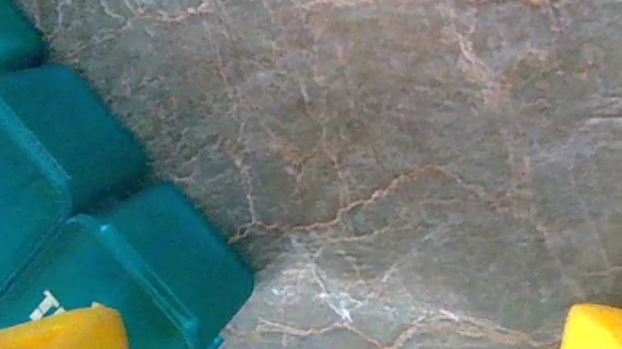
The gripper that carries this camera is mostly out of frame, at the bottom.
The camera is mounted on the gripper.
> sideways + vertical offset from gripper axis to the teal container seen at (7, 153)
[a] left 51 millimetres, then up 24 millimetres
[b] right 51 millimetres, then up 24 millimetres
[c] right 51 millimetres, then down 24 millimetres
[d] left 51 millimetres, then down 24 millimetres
a
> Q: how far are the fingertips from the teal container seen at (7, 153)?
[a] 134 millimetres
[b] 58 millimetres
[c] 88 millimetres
b
